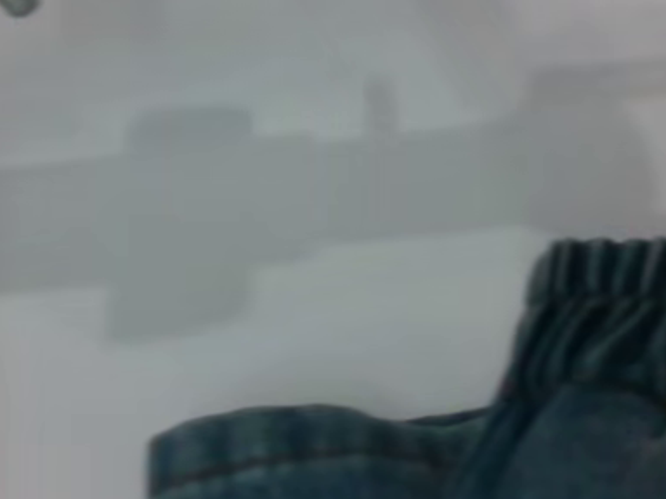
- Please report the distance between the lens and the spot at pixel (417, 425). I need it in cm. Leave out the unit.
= 28.1
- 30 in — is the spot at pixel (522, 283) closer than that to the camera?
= Yes.
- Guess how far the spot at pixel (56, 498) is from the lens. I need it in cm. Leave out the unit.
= 29.3
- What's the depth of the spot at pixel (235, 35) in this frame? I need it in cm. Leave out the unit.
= 40.7
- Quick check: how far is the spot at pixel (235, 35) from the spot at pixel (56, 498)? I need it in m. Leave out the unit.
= 0.194
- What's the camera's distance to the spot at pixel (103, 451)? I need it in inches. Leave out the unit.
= 11.8
